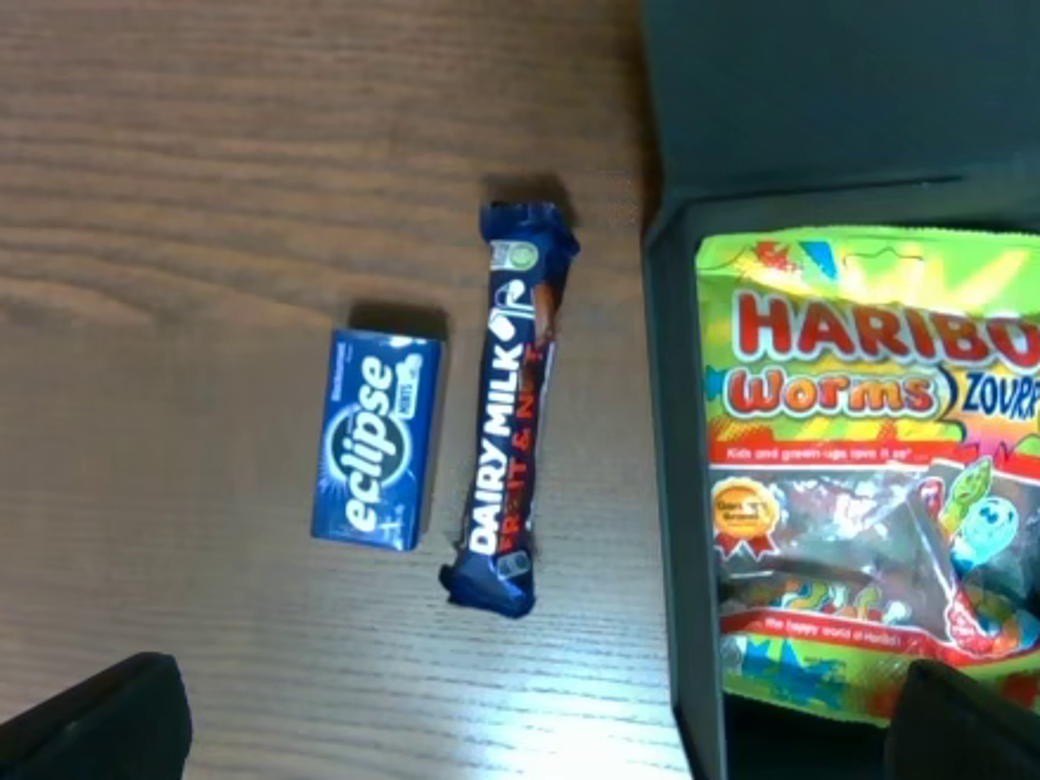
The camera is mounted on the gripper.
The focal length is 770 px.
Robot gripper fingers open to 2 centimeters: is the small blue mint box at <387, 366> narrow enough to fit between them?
No
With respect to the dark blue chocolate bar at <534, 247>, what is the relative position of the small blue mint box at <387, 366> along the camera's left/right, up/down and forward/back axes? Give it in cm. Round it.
5 centimeters to the left / 4 centimeters down / 1 centimeter forward
